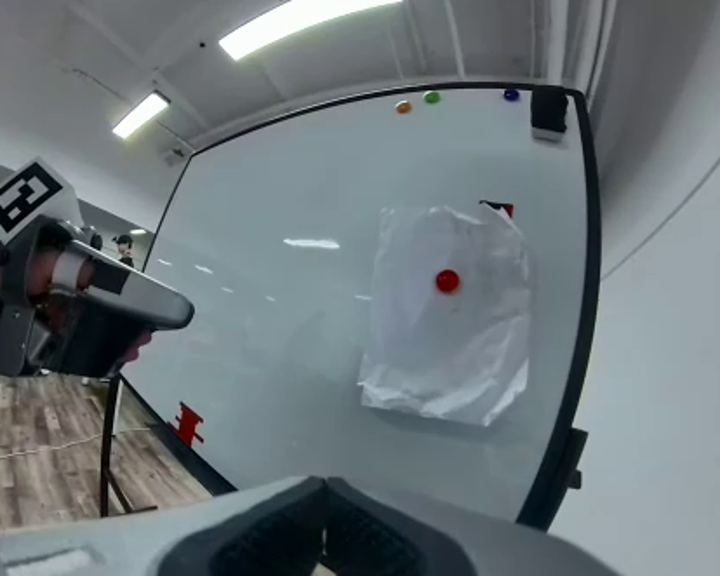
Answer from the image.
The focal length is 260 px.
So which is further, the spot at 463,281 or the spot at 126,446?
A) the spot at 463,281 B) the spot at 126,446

B

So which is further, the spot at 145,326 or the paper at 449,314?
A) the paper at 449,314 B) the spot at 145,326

A

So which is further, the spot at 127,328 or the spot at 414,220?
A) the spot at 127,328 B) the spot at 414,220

B

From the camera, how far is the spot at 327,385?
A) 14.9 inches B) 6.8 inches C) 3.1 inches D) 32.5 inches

A

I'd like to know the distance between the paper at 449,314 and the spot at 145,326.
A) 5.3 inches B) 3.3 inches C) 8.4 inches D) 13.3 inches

D

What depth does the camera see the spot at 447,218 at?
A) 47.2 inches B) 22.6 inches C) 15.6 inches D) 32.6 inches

C

